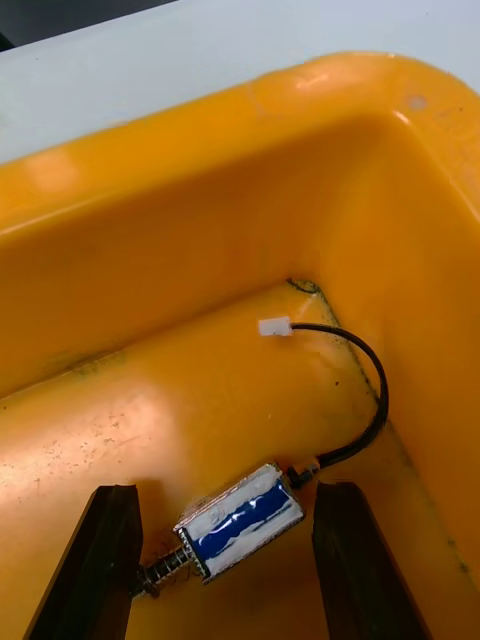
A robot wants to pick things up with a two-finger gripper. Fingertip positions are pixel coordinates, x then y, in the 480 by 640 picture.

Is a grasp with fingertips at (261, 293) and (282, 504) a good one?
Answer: No

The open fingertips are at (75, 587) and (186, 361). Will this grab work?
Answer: No

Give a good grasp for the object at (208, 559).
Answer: [[202, 451], [279, 584]]

